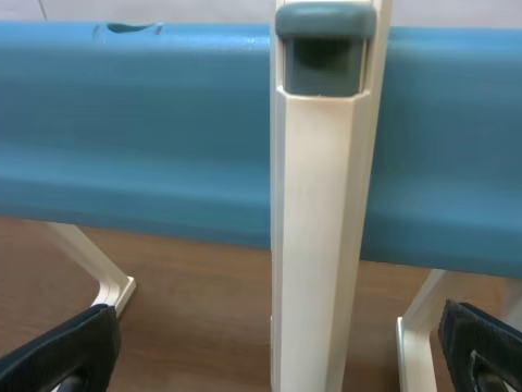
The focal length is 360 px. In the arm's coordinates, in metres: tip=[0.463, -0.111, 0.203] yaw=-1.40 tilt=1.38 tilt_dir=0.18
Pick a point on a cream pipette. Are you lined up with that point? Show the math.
Cream pipette: at (322, 218)
Where the gripper would land if lowered vertically: (283, 339)
Error right in the image ≈ 0.011 m
Error up in the image ≈ 0.012 m
Image right, in the arm's axes = (cos(yaw), sin(yaw)) = (cos(-1.40), sin(-1.40)) = (0.170, -0.985)
Image up, in the arm's axes = (-sin(yaw), cos(yaw)) = (0.985, 0.170)
Move = error right * image right + error up * image up = 0.011 * (0.170, -0.985) + 0.012 * (0.985, 0.170) = (0.014, -0.009) m
Target = tip + move = (0.463, -0.111) + (0.014, -0.009) = (0.477, -0.120) m
Length of the move = sqrt(0.014^2 + (-0.009)^2) = 0.017 m
Lined up (within 0.02 m)? 0.017 < 0.02, so yes
